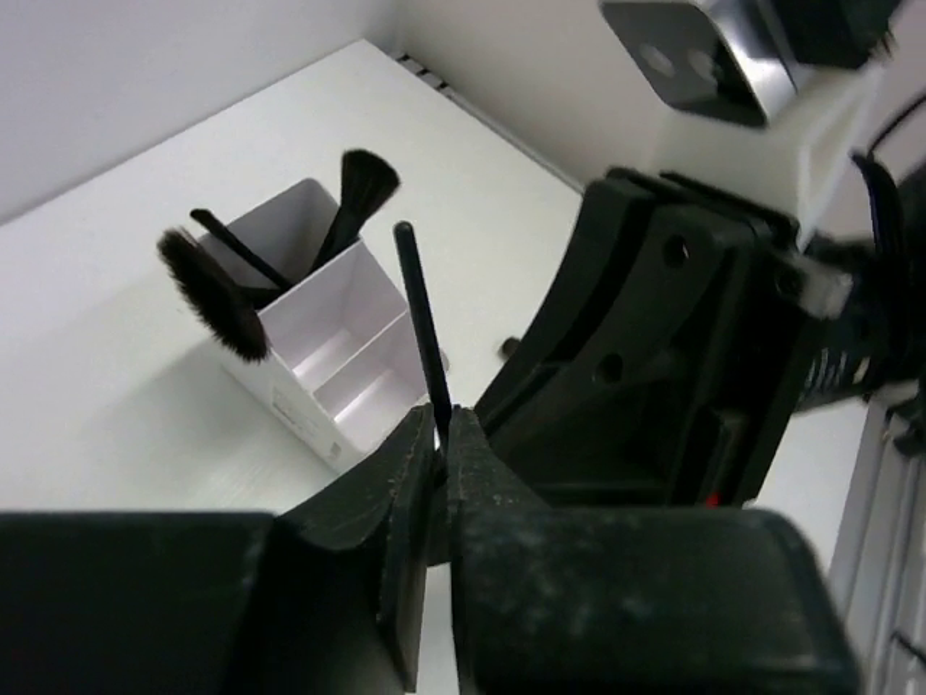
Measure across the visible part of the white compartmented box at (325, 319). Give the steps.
Actual span: about 13.0 cm
Opposite edges: (240, 381), (387, 275)
Apparent span = sqrt((387 - 240)^2 + (381 - 275)^2) = 181 px
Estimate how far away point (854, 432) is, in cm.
57.3
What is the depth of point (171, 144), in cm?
50.8
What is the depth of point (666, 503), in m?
0.164
